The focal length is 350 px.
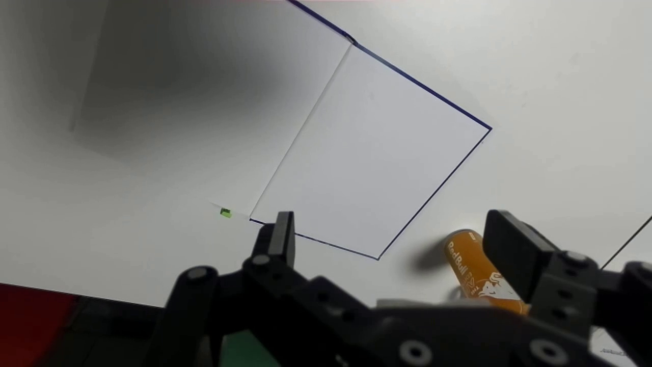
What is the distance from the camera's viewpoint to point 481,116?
404 millimetres

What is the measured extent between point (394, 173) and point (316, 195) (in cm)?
10.3

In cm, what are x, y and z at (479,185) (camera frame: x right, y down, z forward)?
(20.7, 0.4, 45.4)

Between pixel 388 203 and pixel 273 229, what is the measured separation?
33.8cm

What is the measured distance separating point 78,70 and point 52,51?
1.04 inches

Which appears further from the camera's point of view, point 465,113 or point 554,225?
point 554,225

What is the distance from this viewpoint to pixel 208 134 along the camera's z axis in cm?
39.2

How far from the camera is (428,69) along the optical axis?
37.4 centimetres

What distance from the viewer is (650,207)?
486mm

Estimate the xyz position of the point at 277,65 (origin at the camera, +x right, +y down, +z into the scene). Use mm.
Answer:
(-45, -121, 359)

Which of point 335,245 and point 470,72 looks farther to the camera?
point 335,245

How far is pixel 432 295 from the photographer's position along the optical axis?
560 mm

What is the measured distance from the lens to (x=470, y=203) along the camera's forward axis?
1.535ft

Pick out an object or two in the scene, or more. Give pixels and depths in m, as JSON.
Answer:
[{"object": "orange can", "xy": [474, 268], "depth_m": 0.433}, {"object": "book", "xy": [286, 101], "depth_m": 0.379}]

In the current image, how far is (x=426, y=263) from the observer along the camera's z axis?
0.520m

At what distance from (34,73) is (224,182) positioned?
0.218 metres

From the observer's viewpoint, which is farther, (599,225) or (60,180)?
(599,225)

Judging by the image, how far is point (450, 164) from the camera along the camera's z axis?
0.435 m
